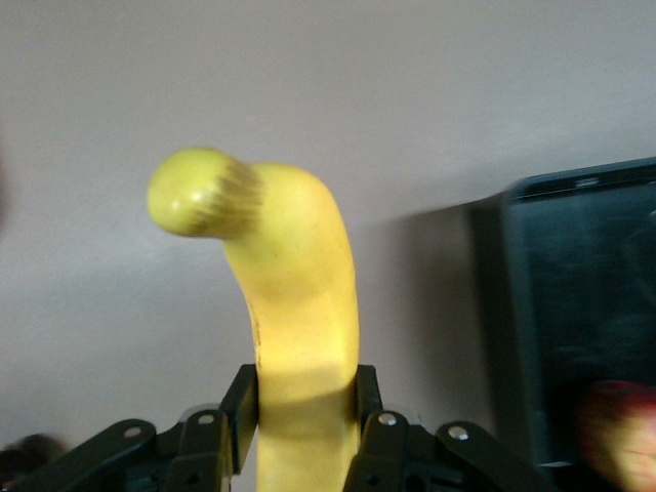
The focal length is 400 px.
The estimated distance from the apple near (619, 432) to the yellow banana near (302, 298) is 26.7 cm.
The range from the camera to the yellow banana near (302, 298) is 11.8 cm.
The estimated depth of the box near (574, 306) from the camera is 31.1 cm.
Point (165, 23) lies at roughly 30.8 cm from the camera.
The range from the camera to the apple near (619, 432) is 26.1 cm.
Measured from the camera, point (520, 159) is 30.6 cm away.
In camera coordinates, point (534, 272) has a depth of 31.0 cm.
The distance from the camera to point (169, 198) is 7.4 cm.
